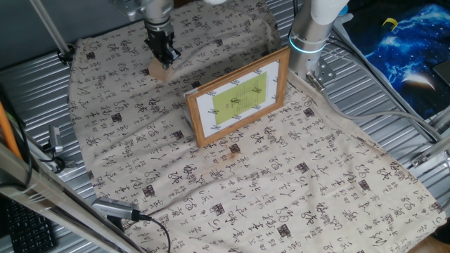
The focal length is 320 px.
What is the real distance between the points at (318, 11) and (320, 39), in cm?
13.2
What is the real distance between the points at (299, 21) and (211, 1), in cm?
39.3
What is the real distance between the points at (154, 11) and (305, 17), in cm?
45.4
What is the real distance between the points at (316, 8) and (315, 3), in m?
0.02
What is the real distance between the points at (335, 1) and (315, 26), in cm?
10.1
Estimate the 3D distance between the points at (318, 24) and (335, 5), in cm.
7.7
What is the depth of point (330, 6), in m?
0.91
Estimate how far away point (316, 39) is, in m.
1.03
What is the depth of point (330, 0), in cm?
88.8
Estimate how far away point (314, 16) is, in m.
0.95
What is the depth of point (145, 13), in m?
0.81
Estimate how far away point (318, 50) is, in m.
1.08
